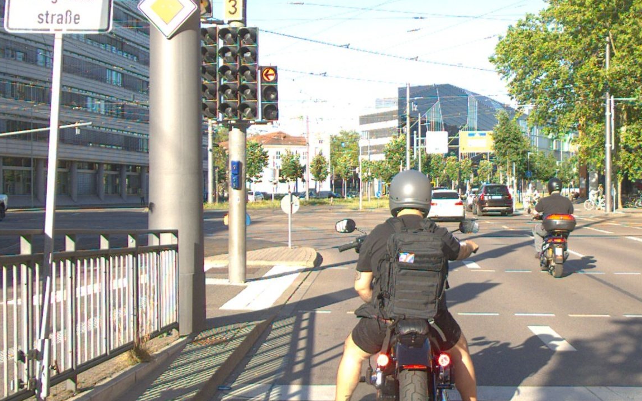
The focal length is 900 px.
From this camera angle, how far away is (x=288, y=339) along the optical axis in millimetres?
9116

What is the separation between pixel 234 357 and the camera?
25.2 feet

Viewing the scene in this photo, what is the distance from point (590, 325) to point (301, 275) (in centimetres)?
641

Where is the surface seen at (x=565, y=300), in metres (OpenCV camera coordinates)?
(3.37, 1.32, 12.23)

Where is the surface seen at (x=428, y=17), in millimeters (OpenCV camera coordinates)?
(3154, -5139, 26321)

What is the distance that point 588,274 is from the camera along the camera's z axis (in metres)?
16.1

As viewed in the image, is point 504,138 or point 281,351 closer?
point 281,351

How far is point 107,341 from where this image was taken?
6.11 meters

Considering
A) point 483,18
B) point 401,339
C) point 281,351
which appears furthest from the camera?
point 483,18

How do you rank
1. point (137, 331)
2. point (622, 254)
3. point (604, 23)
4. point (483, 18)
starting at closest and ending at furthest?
point (137, 331), point (622, 254), point (483, 18), point (604, 23)

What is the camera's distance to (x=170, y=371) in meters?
7.05

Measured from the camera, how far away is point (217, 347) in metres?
8.01

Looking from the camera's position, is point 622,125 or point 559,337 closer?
point 559,337

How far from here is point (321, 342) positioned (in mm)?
9053

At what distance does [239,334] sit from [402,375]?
161 inches

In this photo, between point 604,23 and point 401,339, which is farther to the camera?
point 604,23

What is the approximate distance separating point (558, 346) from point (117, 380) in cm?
454

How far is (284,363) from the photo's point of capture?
7904mm

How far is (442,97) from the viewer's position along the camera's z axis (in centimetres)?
4305

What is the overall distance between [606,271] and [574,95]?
4958 cm

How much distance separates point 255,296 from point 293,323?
8.19ft

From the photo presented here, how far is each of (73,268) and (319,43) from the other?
11.3 metres

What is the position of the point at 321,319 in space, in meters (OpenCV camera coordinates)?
(0.00, 1.31, 10.42)
